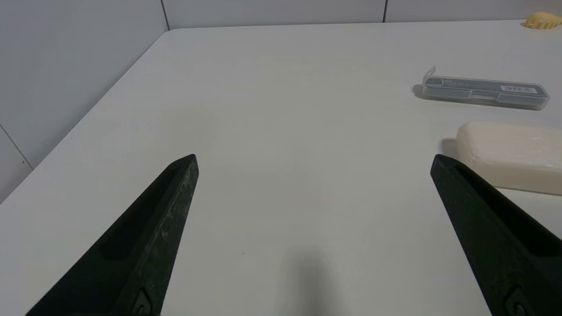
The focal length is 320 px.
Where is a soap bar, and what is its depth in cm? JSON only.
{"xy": [524, 156], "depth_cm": 26.7}
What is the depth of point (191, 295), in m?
0.226
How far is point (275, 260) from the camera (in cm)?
24.3
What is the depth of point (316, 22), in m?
0.641
